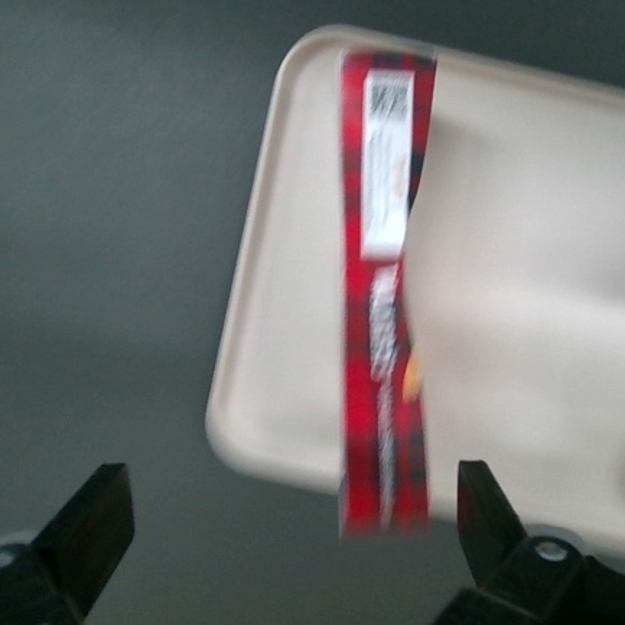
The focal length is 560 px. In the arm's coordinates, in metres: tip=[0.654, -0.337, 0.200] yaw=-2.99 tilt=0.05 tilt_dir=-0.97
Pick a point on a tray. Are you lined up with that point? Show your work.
Tray: at (300, 322)
Where the gripper would land: (316, 333)
Offset right in the image ≈ -0.010 m
Offset up in the image ≈ 0.007 m
Image right, in the arm's axes = (cos(yaw), sin(yaw)) = (cos(-2.99), sin(-2.99)) = (-0.989, -0.151)
Image up, in the arm's axes = (-sin(yaw), cos(yaw)) = (0.151, -0.989)
Move = offset right * image right + offset up * image up = -0.010 * (-0.989, -0.151) + 0.007 * (0.151, -0.989) = (0.011, -0.005) m
Goal = tip + move = (0.654, -0.337) + (0.011, -0.005) = (0.665, -0.342) m
Length of the move = sqrt(0.011^2 + (-0.005)^2) = 0.012 m
Lined up (within 0.02 m)? 0.012 < 0.02, so yes
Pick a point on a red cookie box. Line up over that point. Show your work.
Red cookie box: at (381, 295)
Where the gripper would land: (316, 333)
Offset right in the image ≈ 0.035 m
Offset up in the image ≈ 0.033 m
Image right, in the arm's axes = (cos(yaw), sin(yaw)) = (cos(-2.99), sin(-2.99)) = (-0.989, -0.151)
Image up, in the arm's axes = (-sin(yaw), cos(yaw)) = (0.151, -0.989)
Move = offset right * image right + offset up * image up = 0.035 * (-0.989, -0.151) + 0.033 * (0.151, -0.989) = (-0.030, -0.038) m
Goal = tip + move = (0.654, -0.337) + (-0.030, -0.038) = (0.624, -0.375) m
Length of the move = sqrt((-0.030)^2 + (-0.038)^2) = 0.048 m
Lined up before the move (within 0.02 m)? 0.048 >= 0.02, so no
